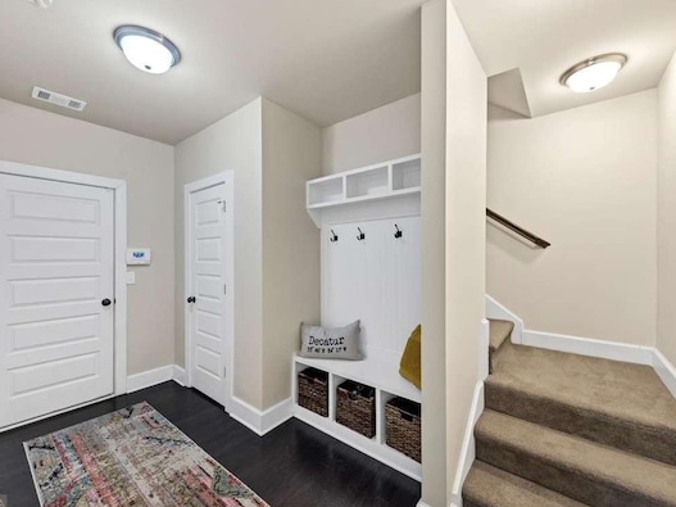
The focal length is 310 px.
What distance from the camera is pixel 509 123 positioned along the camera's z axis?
279cm

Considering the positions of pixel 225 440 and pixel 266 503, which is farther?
pixel 225 440

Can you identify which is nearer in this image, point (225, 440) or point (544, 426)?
point (544, 426)

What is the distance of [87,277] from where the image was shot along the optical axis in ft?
9.25

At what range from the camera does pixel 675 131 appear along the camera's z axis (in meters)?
1.89

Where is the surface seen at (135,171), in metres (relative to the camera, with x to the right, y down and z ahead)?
(-2.08, -0.84, 3.11)

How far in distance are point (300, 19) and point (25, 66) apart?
187cm

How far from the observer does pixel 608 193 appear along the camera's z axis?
2428mm

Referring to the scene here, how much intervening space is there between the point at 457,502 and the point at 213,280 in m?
2.46

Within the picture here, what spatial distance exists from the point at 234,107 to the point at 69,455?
280 cm

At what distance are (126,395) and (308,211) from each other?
251 centimetres

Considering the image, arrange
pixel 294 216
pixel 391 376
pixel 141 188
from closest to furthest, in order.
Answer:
pixel 391 376
pixel 294 216
pixel 141 188

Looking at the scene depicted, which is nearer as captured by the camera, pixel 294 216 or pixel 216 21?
pixel 216 21

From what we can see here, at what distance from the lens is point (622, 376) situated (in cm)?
212

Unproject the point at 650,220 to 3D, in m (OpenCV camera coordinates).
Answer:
(2.34, -0.25, 2.30)

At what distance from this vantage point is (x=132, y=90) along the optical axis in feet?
7.39

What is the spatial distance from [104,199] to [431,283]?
3113mm

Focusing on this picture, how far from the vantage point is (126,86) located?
2.20m

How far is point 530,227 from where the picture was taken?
273cm

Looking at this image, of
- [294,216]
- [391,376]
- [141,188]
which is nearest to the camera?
[391,376]

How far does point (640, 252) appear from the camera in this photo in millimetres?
2337

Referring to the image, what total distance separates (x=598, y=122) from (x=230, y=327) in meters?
3.49

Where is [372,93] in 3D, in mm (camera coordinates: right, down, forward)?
(262, -1232, 2323)
